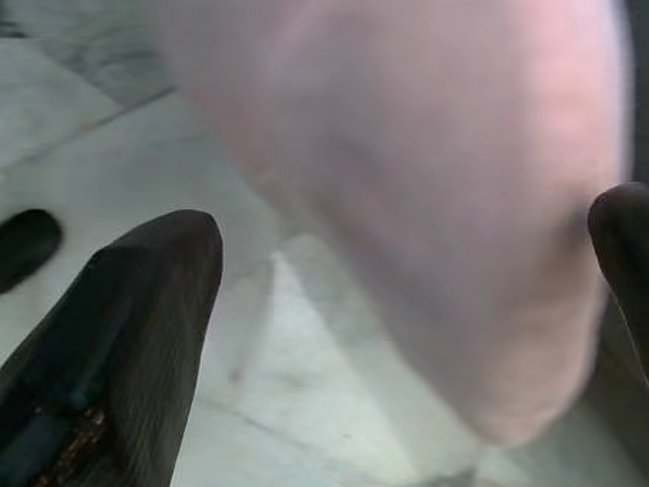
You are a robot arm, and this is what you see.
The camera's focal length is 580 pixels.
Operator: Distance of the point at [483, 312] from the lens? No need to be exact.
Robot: about 11 cm
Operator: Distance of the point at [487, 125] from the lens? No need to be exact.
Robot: about 10 cm
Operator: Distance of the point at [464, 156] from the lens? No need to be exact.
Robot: about 10 cm
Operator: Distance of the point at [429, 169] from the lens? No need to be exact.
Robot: about 10 cm
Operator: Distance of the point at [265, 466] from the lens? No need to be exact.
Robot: about 65 cm
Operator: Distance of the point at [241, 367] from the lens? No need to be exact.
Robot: about 67 cm
